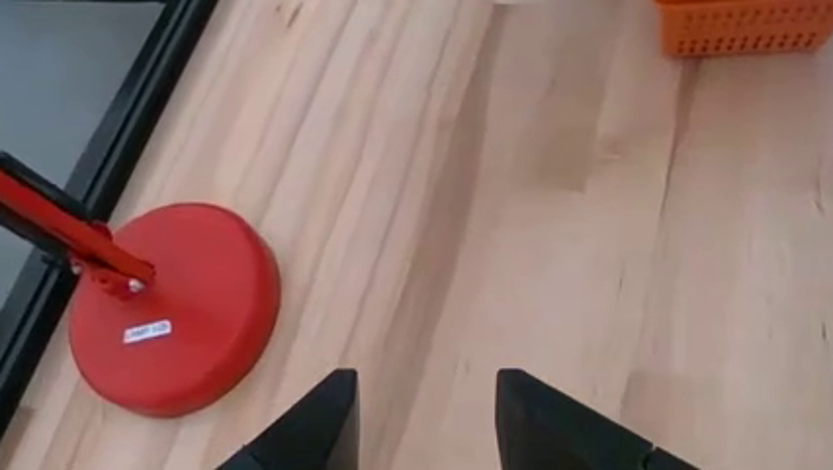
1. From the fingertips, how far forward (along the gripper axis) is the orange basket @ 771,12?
I'd say 291 millimeters.
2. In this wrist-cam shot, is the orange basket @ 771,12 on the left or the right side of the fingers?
Right, that's it.
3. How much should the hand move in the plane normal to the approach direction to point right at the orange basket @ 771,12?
Go 213 millimeters right and 83 millimeters up.
